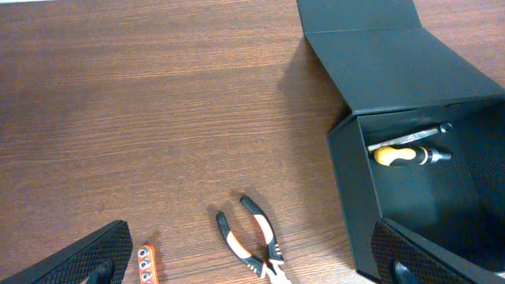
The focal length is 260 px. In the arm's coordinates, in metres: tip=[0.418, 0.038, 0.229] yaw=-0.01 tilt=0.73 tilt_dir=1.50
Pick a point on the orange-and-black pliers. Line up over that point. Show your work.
Orange-and-black pliers: at (263, 268)
Where the gripper would land: (241, 220)
Error right in the picture ≈ 0.028 m
Error up in the picture ≈ -0.054 m
Picture right, in the arm's axes = (cos(yaw), sin(yaw)) = (cos(-0.01), sin(-0.01)) = (1.000, -0.010)
Picture up, in the arm's axes = (-sin(yaw), cos(yaw)) = (0.010, 1.000)
Move = error right · picture right + error up · picture up = 0.028 · (1.000, -0.010) + (-0.054) · (0.010, 1.000) = (0.027, -0.054) m
Goal = tip + move = (0.418, 0.038) + (0.027, -0.054) = (0.445, -0.016) m
Distance to move = √(0.027² + (-0.054)²) = 0.060 m
Lined up before moving (within 0.02 m)? 0.060 ≥ 0.02, so no
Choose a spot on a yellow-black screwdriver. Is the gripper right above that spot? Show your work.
Yellow-black screwdriver: at (391, 157)
Where the gripper would land: (241, 220)
Error right in the picture ≈ 0.192 m
Error up in the picture ≈ 0.079 m
Picture right, in the arm's axes = (cos(yaw), sin(yaw)) = (cos(-0.01), sin(-0.01)) = (1.000, -0.010)
Picture up, in the arm's axes = (-sin(yaw), cos(yaw)) = (0.010, 1.000)
Move = error right · picture right + error up · picture up = 0.192 · (1.000, -0.010) + 0.079 · (0.010, 1.000) = (0.193, 0.077) m
Goal = tip + move = (0.418, 0.038) + (0.193, 0.077) = (0.611, 0.115) m
Distance to move = √(0.193² + 0.077²) = 0.208 m
Lined up (within 0.02 m)? 0.208 ≥ 0.02, so no
